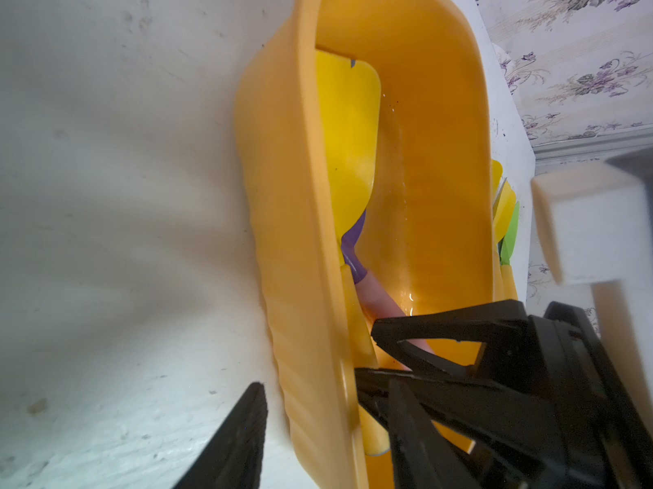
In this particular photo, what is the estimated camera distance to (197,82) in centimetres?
11.5

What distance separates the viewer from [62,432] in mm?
92

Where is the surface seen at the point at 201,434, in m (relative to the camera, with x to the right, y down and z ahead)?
(-0.055, 0.078, 0.123)

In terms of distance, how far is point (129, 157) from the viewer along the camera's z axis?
0.100m

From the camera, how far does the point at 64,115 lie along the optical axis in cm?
8.8

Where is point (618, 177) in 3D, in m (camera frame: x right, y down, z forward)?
(0.079, -0.017, 0.072)

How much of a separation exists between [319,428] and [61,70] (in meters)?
0.146

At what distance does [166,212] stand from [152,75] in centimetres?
4.8

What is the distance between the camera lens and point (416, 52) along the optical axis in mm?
157

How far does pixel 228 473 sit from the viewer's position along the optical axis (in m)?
0.064

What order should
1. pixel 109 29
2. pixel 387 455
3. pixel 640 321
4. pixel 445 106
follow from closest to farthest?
pixel 640 321 < pixel 109 29 < pixel 387 455 < pixel 445 106

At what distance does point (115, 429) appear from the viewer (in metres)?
0.101

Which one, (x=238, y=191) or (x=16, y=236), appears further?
(x=238, y=191)

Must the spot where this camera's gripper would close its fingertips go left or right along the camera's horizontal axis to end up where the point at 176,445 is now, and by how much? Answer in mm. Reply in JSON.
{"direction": "left", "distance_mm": 64}

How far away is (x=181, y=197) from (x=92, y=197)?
28 mm

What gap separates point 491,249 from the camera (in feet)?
0.616

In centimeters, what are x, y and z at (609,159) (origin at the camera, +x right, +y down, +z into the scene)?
(8.8, -2.5, 8.3)

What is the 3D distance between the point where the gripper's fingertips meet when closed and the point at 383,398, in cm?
3.8

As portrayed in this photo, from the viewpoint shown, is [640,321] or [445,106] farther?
[445,106]

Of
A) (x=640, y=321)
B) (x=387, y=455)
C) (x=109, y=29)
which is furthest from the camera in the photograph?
(x=387, y=455)

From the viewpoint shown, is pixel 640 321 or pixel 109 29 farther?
pixel 109 29

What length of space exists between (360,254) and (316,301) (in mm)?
104

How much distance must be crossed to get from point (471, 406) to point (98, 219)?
0.147 m

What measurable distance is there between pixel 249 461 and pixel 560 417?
103 mm

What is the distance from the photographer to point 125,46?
98 millimetres

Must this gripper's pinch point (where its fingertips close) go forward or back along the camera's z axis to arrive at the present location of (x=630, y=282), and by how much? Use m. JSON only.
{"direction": "back", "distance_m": 0.024}

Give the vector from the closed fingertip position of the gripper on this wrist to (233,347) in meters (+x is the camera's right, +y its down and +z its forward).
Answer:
(-0.047, -0.004, 0.036)
